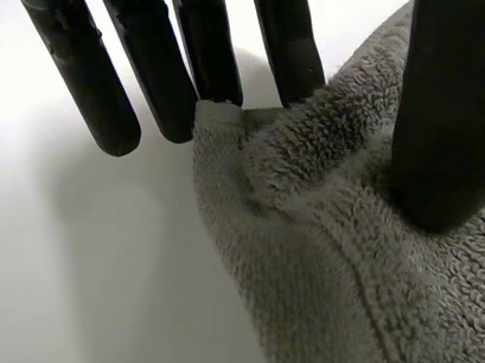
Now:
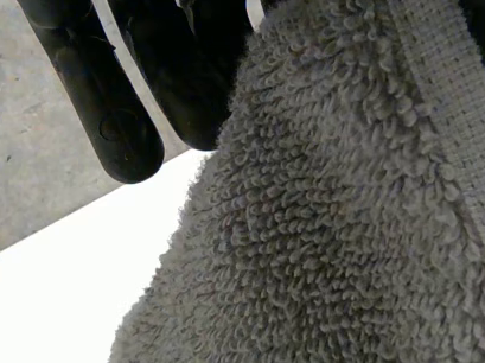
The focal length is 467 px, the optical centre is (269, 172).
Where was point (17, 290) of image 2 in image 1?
out of view
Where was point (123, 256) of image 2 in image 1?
out of view
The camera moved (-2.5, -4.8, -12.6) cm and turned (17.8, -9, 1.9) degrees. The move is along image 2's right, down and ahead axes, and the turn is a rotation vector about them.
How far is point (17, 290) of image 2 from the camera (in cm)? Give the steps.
Match in image 1: out of view, so can't triangulate
Depth ≈ 48.9 cm
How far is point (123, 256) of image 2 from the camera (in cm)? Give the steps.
Match in image 1: out of view, so can't triangulate
Depth ≈ 48.3 cm
